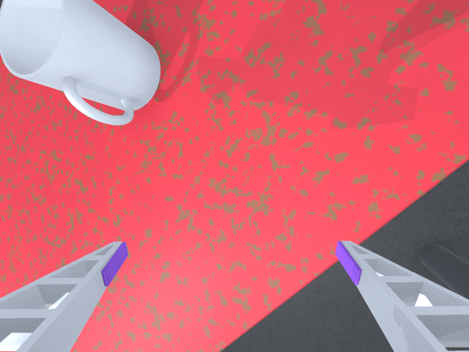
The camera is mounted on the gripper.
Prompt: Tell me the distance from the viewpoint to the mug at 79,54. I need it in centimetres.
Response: 18.8cm

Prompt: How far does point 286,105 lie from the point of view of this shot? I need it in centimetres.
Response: 21.9cm

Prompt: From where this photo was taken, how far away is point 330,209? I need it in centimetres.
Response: 20.7cm

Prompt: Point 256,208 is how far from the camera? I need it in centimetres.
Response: 23.2cm

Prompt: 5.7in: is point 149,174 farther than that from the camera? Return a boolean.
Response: true

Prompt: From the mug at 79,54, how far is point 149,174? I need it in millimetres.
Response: 140mm

